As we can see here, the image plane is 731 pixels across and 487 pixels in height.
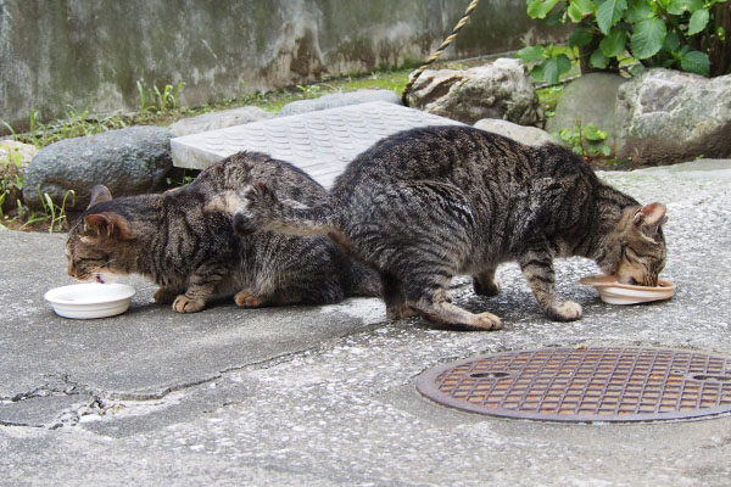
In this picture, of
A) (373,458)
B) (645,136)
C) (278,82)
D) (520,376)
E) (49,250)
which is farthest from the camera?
(278,82)

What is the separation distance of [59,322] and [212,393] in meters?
1.48

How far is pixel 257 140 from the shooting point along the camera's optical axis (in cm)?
685

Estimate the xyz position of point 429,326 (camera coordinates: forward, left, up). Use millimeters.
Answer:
(4527, -312, -407)

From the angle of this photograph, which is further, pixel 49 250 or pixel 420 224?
pixel 49 250

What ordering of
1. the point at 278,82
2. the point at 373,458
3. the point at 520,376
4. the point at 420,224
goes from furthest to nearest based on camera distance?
the point at 278,82 > the point at 420,224 > the point at 520,376 > the point at 373,458

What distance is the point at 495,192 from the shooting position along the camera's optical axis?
459 centimetres

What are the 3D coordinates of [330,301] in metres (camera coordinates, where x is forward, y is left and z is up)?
(5.00, 0.19, -0.31)

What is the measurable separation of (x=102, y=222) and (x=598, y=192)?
8.51 ft

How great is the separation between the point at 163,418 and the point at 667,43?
625 cm

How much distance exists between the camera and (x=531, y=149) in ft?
15.8

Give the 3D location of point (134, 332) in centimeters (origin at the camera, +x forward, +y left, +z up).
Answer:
(461, 115, -44)

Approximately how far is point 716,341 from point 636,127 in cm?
426

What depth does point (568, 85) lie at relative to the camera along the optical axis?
8.87m

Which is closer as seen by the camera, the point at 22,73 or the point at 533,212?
the point at 533,212

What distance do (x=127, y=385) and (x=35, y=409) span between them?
38 centimetres

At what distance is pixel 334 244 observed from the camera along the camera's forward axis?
196 inches

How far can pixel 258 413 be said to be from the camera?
11.4 ft

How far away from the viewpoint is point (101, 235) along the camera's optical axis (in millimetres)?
4926

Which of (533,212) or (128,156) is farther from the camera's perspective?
(128,156)

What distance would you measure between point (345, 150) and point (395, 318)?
249cm

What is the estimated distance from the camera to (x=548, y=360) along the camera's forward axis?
390 cm

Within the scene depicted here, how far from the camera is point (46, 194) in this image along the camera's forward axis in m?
7.07
